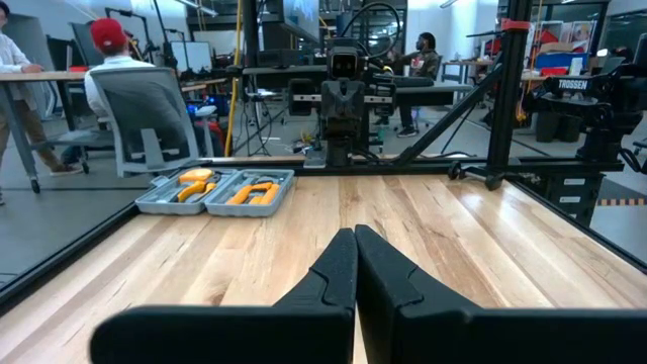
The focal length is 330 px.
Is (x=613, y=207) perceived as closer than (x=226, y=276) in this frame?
No

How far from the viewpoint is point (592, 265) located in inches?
16.41

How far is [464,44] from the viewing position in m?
4.922

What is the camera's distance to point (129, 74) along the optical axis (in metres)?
1.701

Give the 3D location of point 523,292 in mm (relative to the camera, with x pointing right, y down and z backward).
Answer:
(227, 124, -374)

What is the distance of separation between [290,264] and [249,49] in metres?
0.882

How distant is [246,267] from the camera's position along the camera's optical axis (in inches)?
17.07

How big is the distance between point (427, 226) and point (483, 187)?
0.226m

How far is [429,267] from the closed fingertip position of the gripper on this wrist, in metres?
0.348

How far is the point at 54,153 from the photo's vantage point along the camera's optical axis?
3.041 meters

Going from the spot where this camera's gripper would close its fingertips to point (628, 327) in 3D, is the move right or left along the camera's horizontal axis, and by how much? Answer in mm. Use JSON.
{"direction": "right", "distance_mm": 22}

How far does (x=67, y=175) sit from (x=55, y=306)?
11.022 ft

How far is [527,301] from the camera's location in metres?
0.360

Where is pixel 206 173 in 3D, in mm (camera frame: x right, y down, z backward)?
(-260, -26, -712)

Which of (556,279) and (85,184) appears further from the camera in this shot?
(85,184)

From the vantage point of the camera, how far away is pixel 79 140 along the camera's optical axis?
2850mm

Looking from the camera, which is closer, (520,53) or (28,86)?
(520,53)

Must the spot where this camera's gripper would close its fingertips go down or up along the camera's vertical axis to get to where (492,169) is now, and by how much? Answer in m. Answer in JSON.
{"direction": "up", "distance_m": 0.053}

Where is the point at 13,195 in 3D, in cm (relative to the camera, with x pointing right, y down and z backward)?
(-246.6, 8.3, -255.6)

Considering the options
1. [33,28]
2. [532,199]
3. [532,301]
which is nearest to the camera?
[532,301]

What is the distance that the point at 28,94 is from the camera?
9.132ft

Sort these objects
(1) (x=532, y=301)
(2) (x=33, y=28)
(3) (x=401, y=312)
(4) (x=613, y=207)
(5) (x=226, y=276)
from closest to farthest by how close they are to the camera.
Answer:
(3) (x=401, y=312), (1) (x=532, y=301), (5) (x=226, y=276), (4) (x=613, y=207), (2) (x=33, y=28)

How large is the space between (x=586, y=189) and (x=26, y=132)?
12.929 feet

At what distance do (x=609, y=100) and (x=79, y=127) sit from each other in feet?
12.869

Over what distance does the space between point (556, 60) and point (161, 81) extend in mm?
3947

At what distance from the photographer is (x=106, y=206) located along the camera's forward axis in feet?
7.790

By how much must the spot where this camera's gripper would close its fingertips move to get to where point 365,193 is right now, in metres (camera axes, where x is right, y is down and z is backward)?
(0.068, -0.002, -0.547)
